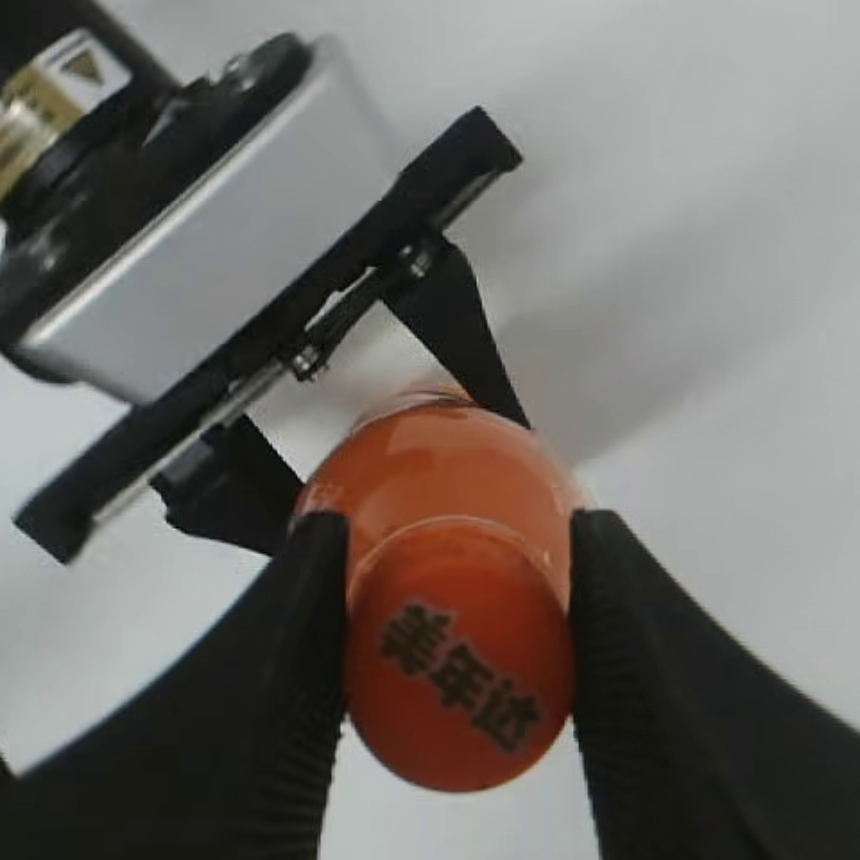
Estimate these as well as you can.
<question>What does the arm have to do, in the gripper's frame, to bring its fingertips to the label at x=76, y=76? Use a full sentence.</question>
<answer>The TCP reaches the label at x=76, y=76 after a tool-frame translation of 8.2 cm to the left, 5.7 cm up and 10.7 cm forward.</answer>
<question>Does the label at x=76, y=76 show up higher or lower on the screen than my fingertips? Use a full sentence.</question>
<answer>The label at x=76, y=76 is higher in the camera image.</answer>
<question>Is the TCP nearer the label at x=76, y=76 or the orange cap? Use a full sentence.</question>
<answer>Of the label at x=76, y=76 and the orange cap, the one closer to the gripper's fingertips is the orange cap.</answer>
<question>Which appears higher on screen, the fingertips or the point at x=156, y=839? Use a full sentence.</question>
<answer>In the picture, the fingertips appear higher than the point at x=156, y=839.</answer>
